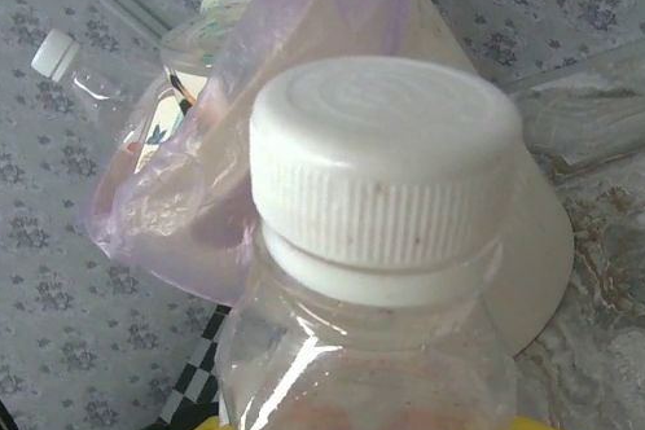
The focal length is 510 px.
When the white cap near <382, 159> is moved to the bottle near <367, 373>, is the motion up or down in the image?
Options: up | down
down

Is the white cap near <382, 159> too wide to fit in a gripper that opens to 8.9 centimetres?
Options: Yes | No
No

